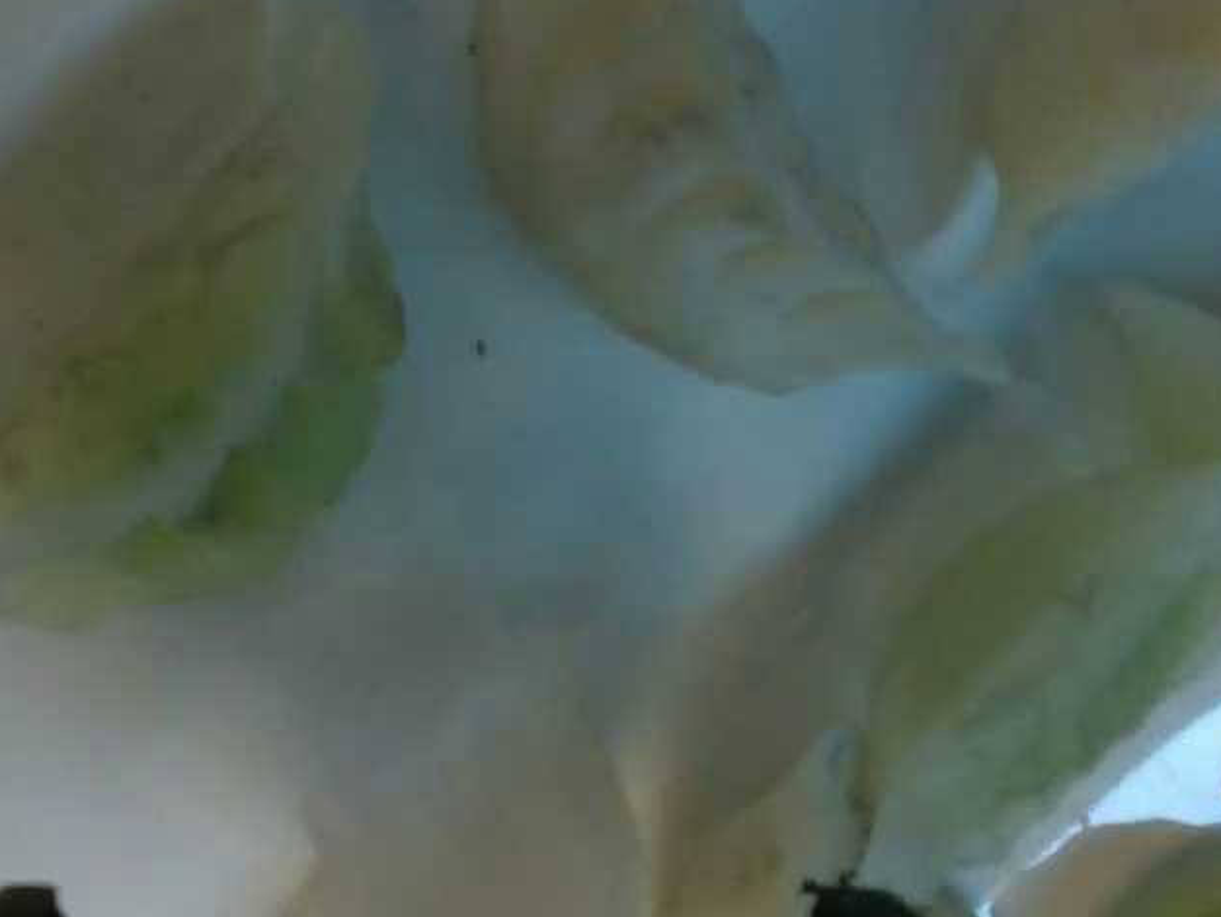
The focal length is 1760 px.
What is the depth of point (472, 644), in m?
0.142
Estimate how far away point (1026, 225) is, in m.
0.137
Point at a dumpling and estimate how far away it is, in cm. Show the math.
Position in the image: (658, 180)
Endpoints: (548, 256), (789, 103)
Span in pixels = sqrt((789 - 548)**2 + (256 - 103)**2) = 285 px
Physical span ~ 2.2 cm
Distance = focal length * physical span / span in pixels = 1760 * 2.2 / 285 = 13.6 cm
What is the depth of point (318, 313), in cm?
12.6
